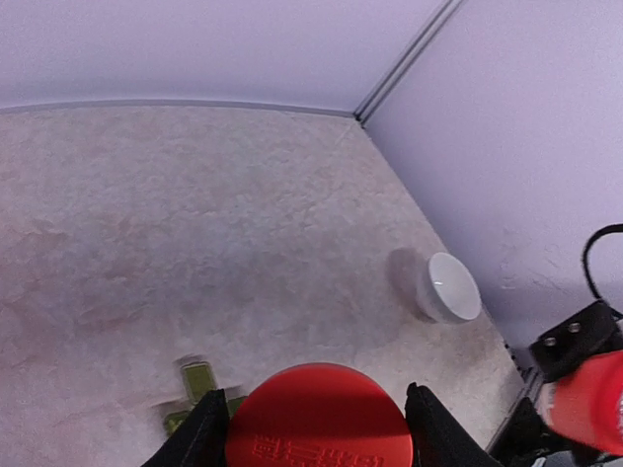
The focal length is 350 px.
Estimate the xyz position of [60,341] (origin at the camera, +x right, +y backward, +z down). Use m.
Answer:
(-0.233, -0.255, 0.100)

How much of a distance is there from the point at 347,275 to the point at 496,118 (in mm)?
465

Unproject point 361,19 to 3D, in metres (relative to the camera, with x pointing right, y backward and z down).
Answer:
(0.097, -0.585, -0.415)

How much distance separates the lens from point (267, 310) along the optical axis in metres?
0.395

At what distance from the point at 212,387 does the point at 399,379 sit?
0.830 feet

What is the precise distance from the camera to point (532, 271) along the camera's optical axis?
0.617 m

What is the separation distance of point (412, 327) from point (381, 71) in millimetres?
583

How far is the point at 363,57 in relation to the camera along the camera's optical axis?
0.687m

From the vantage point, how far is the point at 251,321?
0.376 meters

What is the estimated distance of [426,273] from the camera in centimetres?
49.4

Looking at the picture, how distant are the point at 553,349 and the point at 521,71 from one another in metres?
0.616

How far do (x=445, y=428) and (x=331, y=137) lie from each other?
26.43 inches

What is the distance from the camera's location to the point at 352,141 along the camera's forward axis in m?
0.731

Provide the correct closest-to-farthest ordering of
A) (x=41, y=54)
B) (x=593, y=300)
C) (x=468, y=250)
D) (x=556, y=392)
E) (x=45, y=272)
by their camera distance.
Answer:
(x=556, y=392) → (x=45, y=272) → (x=41, y=54) → (x=593, y=300) → (x=468, y=250)

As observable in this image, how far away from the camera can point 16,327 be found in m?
0.234

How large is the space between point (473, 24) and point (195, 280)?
73.8 cm

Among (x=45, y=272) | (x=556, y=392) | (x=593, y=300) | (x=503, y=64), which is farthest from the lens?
(x=503, y=64)

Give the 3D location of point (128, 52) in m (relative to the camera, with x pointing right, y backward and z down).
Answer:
(-0.272, -0.422, -0.269)

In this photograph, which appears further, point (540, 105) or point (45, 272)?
point (540, 105)

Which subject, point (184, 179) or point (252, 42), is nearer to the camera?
point (184, 179)

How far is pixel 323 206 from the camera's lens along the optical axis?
0.553m

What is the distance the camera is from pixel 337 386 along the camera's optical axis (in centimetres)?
8.4

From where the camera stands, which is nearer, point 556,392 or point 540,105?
point 556,392
